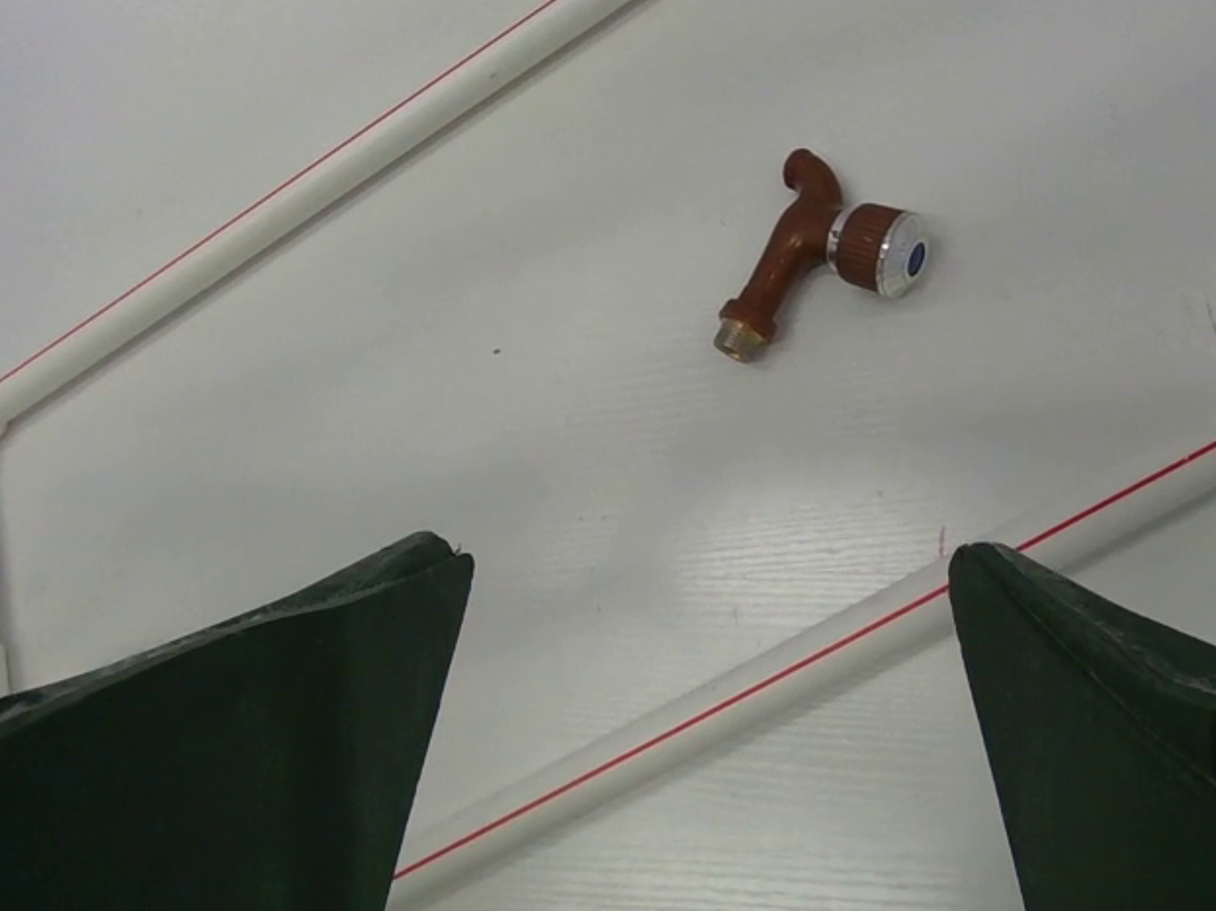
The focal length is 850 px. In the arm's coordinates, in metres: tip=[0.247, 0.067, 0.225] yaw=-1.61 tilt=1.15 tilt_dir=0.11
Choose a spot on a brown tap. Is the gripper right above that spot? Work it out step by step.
Brown tap: at (868, 237)
Where the gripper would land: (880, 609)
Offset right in the image ≈ 0.007 m
Offset up in the image ≈ 0.156 m
Image right, in the arm's axes = (cos(yaw), sin(yaw)) = (cos(-1.61), sin(-1.61)) = (-0.039, -0.999)
Image up, in the arm's axes = (-sin(yaw), cos(yaw)) = (0.999, -0.039)
Move = offset right * image right + offset up * image up = 0.007 * (-0.039, -0.999) + 0.156 * (0.999, -0.039) = (0.156, -0.013) m
Goal = tip + move = (0.247, 0.067) + (0.156, -0.013) = (0.403, 0.054) m
Distance to move = sqrt(0.156^2 + (-0.013)^2) = 0.157 m
Lined up (within 0.02 m)? 0.157 >= 0.02, so no
